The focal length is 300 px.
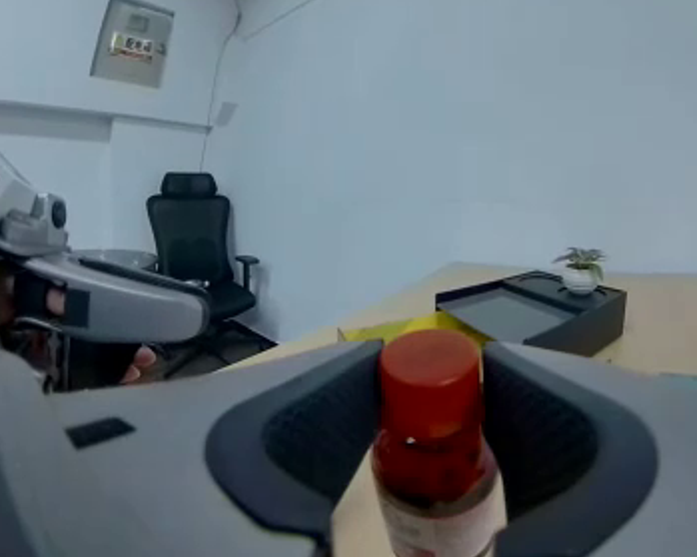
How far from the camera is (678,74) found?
1.285 ft

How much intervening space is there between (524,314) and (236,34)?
258.1 centimetres

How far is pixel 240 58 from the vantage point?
1819mm

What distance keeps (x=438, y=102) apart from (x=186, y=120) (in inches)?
70.44

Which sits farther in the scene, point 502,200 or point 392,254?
point 392,254

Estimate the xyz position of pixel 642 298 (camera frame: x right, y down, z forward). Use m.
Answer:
(0.646, 0.093, 0.494)

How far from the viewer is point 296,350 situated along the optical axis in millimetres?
529

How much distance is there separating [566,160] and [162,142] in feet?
7.590

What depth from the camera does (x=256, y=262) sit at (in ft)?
6.038

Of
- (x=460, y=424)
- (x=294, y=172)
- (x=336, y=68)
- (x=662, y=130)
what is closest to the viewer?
(x=460, y=424)

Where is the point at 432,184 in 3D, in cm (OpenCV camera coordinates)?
(30.8, -34.7, 105.8)

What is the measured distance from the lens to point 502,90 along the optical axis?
781 millimetres

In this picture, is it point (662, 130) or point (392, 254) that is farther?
point (392, 254)

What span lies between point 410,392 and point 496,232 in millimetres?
997

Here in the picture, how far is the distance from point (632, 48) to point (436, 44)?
72.4 centimetres

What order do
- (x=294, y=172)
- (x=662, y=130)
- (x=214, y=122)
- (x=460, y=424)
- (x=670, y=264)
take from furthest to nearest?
(x=214, y=122) → (x=294, y=172) → (x=670, y=264) → (x=662, y=130) → (x=460, y=424)

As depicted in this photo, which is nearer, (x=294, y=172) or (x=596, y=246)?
(x=596, y=246)

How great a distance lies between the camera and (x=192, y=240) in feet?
6.383

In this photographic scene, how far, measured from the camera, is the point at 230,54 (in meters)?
1.864

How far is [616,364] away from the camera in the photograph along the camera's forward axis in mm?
333

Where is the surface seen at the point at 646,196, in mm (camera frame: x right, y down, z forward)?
(856, -186, 582)

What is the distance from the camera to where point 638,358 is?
0.326m

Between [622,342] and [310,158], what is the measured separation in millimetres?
1470
